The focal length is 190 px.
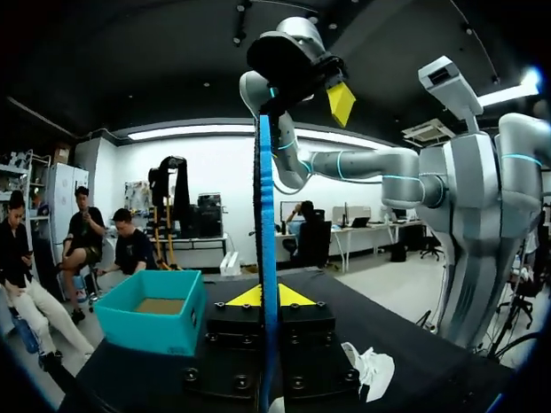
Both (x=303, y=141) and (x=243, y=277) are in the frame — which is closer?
(x=243, y=277)

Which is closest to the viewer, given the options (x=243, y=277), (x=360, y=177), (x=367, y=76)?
(x=360, y=177)

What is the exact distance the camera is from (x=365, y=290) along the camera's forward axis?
2144 mm

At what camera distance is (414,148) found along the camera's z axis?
3481 mm

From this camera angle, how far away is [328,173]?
0.628m

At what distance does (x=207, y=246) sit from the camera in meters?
3.120

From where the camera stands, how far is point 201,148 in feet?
10.248

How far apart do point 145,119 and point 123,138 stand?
688mm

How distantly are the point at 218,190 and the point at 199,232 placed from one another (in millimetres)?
864

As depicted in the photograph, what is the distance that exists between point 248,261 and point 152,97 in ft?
11.779

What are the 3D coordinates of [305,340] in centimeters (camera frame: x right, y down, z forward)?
(1.2, 5.4, 6.1)

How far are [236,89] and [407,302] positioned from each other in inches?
162.74

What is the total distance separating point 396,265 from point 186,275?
3551 mm

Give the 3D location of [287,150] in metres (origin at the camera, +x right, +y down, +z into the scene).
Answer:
(0.039, -0.178, 0.573)

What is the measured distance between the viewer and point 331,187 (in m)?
3.678

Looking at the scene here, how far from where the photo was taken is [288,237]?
2.760 m

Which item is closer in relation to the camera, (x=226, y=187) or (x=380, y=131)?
(x=226, y=187)

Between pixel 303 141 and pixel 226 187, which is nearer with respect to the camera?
pixel 226 187

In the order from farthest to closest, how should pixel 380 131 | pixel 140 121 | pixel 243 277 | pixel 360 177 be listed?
pixel 380 131, pixel 140 121, pixel 243 277, pixel 360 177

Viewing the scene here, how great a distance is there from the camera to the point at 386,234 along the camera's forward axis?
4.040 metres

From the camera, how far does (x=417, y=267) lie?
2.571 meters

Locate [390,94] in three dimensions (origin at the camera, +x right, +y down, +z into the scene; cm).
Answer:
(216.2, -212.9, 255.7)

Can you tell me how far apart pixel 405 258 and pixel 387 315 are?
11.240 feet
